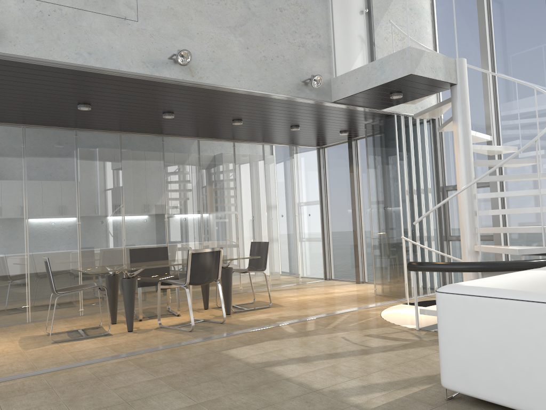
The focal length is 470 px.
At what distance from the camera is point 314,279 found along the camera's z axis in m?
9.30

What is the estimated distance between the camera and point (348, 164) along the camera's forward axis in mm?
9078

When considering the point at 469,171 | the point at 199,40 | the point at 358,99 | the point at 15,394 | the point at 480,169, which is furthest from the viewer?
the point at 480,169

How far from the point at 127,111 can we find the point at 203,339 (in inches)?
120

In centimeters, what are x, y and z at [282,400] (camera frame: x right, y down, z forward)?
(6, 128, 310)

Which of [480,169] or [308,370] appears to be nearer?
[308,370]

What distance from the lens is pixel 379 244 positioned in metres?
7.21

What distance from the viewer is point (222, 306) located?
5705mm

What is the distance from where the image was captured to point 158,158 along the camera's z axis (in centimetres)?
757

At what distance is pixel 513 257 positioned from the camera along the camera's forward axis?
651cm

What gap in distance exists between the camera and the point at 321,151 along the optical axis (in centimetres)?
960

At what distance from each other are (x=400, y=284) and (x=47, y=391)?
15.9 ft

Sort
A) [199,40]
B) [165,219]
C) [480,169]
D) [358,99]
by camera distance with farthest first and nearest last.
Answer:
[165,219] → [480,169] → [358,99] → [199,40]

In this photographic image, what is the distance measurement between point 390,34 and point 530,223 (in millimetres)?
3264

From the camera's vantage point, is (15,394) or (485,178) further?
(485,178)

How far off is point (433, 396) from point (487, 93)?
16.4ft

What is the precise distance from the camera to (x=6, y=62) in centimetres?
417

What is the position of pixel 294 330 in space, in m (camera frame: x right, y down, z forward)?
(0.24, 1.36, 5.15)

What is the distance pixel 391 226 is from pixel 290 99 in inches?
98.6

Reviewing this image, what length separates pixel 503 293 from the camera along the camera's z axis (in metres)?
2.62

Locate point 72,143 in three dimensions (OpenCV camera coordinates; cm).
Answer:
(-289, -89, 684)

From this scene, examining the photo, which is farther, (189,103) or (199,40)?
(189,103)

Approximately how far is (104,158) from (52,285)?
2.46 meters
